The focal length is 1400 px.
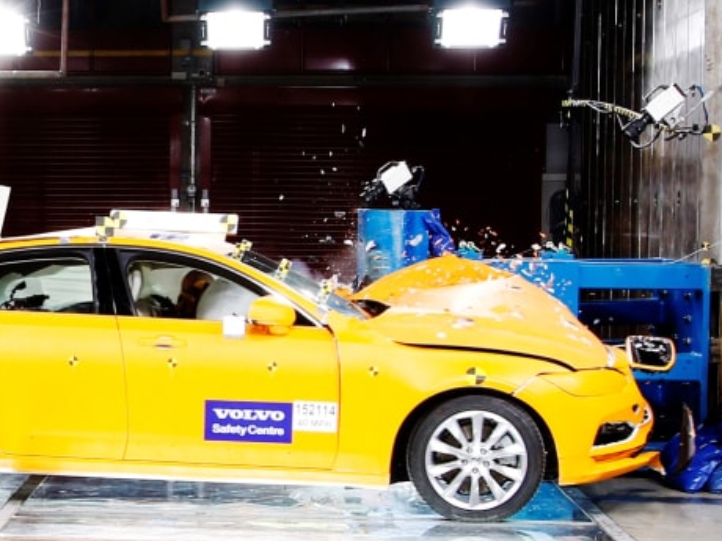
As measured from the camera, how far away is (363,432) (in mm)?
6867

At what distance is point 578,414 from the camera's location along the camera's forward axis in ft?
23.0

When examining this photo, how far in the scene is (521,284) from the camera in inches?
312

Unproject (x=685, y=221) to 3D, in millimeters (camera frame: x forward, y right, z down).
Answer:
(9386, 2147, -320)

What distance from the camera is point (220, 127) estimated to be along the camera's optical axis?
1574 centimetres

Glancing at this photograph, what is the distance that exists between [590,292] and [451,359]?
4.37 metres

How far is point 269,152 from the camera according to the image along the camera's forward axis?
15.7 meters

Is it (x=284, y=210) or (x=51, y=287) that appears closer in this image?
(x=51, y=287)

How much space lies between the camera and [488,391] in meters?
6.99

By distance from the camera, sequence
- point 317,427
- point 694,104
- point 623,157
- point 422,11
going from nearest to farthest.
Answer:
point 317,427 → point 694,104 → point 623,157 → point 422,11

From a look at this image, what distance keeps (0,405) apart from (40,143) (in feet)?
31.1

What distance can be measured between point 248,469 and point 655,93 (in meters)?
3.81

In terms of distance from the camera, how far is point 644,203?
10644 mm

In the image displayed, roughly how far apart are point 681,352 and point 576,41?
6.33 m

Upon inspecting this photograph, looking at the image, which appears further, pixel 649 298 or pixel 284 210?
pixel 284 210

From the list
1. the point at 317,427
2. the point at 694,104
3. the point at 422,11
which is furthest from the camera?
the point at 422,11

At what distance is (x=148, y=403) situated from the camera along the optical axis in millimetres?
6890

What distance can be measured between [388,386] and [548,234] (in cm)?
867

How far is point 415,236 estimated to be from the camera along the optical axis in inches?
368

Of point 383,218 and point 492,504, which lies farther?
point 383,218

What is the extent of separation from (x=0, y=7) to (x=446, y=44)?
4.24 metres

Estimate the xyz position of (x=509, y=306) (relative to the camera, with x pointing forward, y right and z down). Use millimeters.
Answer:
(7494, 789, 194)

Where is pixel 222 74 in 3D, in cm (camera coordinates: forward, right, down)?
(1558, -155, -217)
